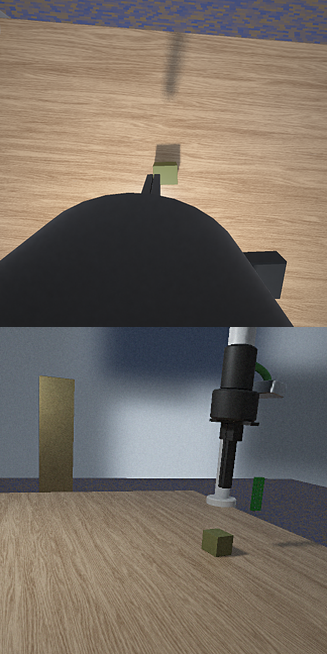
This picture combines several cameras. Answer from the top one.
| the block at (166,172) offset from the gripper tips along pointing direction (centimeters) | 8.0 |
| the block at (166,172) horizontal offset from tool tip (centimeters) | 1.9 right |
